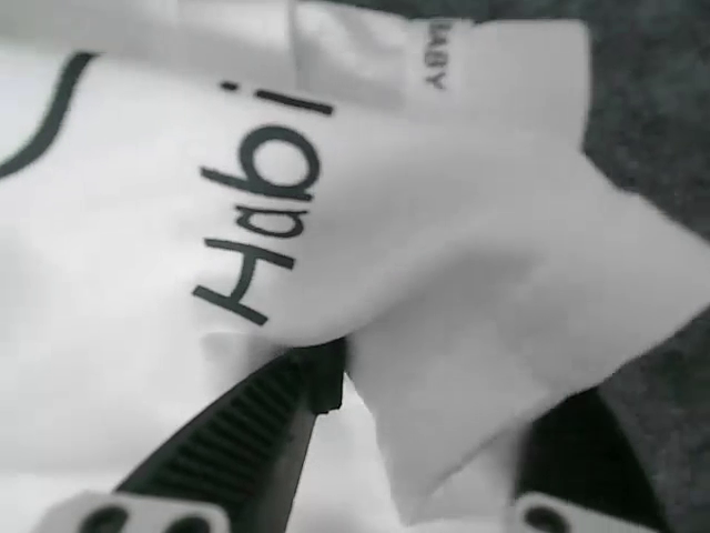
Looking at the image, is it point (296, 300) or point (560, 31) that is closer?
point (560, 31)

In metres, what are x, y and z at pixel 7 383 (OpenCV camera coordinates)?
(-0.111, 0.036, 0.154)

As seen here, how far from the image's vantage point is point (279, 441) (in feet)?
0.39

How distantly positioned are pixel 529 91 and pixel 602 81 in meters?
0.01

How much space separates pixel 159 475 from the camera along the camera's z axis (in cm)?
9.9

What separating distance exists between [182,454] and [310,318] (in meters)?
0.05

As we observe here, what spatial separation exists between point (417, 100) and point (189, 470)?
96 millimetres

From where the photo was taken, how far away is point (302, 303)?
5.57 inches

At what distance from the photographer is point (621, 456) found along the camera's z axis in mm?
109

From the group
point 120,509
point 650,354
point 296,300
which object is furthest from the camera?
point 296,300

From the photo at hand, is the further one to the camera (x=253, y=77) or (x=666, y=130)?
(x=253, y=77)

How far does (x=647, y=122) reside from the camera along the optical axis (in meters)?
0.10

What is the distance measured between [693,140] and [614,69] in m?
0.02

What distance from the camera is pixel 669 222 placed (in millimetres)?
106

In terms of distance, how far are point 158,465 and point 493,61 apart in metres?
0.10

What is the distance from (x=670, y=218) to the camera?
4.20 inches

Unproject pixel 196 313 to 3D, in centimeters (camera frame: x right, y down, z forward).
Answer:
(-5.0, 1.4, 14.7)

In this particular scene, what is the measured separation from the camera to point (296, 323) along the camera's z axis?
0.470 ft

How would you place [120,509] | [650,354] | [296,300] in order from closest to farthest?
[120,509] → [650,354] → [296,300]

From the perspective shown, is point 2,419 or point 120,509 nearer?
point 120,509

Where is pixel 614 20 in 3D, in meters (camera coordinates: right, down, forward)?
(0.046, -0.046, 0.093)

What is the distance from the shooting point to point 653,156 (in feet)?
0.34

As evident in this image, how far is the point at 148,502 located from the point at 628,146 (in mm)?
114
